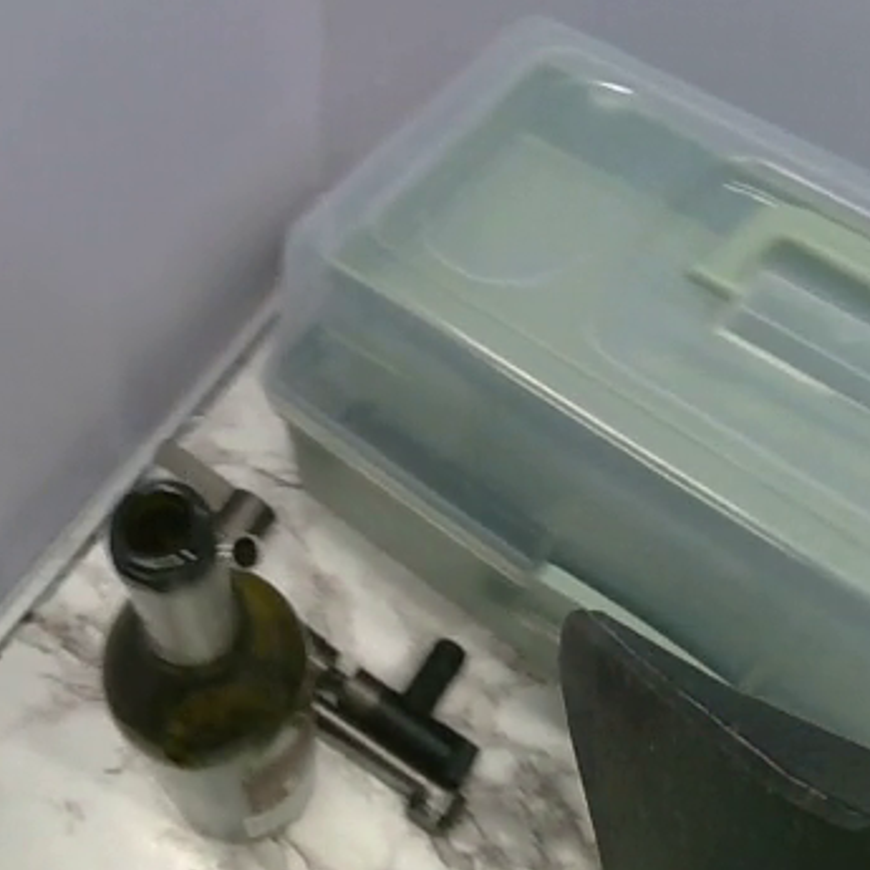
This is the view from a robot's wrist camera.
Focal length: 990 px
Q1. If the black opener seen at (x=399, y=725) tows the upright dark green wine bottle seen at (x=210, y=692) behind it, which way is the pair heading in the image, left or right?
A1. Right

Q2. If a robot misplaced the black opener seen at (x=399, y=725) onto the upright dark green wine bottle seen at (x=210, y=692)'s location, which direction in the image fixes it, left or right?
A2. Right

